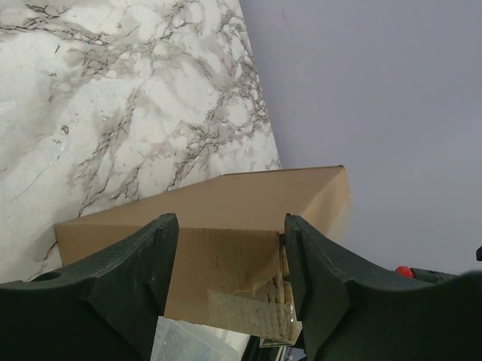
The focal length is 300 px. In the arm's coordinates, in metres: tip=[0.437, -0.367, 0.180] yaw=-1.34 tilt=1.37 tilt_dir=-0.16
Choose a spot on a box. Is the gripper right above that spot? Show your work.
Box: at (230, 281)
Where the gripper would land: (46, 234)
Error right in the picture ~ 0.017 m
Error up in the picture ~ -0.031 m
Picture right, in the arm's axes = (cos(yaw), sin(yaw)) = (cos(-1.34), sin(-1.34)) = (0.229, -0.973)
Picture up, in the arm's axes = (-sin(yaw), cos(yaw)) = (0.973, 0.229)
Move = error right * picture right + error up * picture up = 0.017 * (0.229, -0.973) + (-0.031) * (0.973, 0.229) = (-0.026, -0.024) m
Target = tip + move = (0.437, -0.367) + (-0.026, -0.024) = (0.411, -0.391) m
Length of the move = sqrt((-0.026)**2 + (-0.024)**2) = 0.035 m
Lined up (within 0.02 m)? 0.035 >= 0.02, so no
